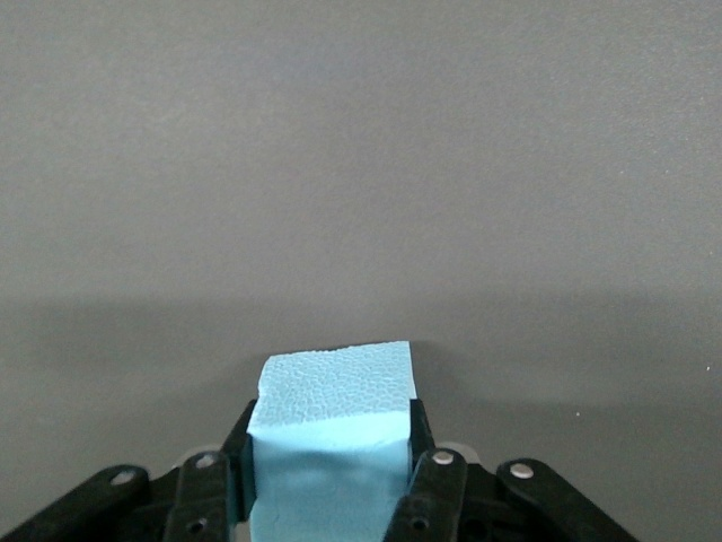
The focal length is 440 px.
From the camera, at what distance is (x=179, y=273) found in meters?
0.19

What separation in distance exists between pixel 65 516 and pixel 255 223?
11.6 centimetres

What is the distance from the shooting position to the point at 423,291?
0.605ft

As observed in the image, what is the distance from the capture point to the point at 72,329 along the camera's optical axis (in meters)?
0.20

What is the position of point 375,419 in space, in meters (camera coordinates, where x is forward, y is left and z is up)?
(0.129, -0.003, -0.042)

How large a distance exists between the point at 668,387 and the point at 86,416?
26.3 cm

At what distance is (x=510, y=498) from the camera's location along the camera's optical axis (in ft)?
0.34

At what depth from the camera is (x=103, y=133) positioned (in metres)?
0.18

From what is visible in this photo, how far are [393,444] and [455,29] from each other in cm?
15.2

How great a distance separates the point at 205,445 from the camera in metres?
0.20

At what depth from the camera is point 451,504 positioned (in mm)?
91

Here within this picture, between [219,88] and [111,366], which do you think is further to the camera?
[111,366]

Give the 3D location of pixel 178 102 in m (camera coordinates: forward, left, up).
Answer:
(0.176, 0.075, 0.070)

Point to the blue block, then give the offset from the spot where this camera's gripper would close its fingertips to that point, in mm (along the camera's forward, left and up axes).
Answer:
(329,434), offset (-37, 0, 16)

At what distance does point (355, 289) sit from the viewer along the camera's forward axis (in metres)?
0.18

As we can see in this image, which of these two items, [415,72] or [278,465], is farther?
[415,72]

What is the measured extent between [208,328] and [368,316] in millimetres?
70

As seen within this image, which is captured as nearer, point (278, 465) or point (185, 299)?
point (278, 465)
